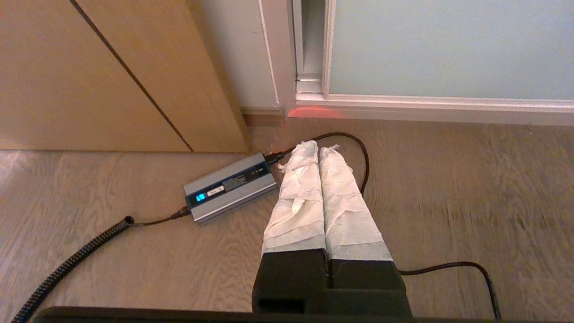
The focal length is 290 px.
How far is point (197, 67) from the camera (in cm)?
51.7
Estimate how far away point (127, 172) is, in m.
0.845
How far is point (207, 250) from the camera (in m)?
0.736
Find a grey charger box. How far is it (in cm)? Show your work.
Position in the image: (234, 185)
Edge pixels: (189, 207), (270, 170)
Apparent span = √((270 − 189)² + (207 − 170)²) = 89 px
True span ≈ 22.2 cm
Depth = focal length × true span ÷ apparent span = 290 × 22.2 ÷ 89 = 72.3 cm
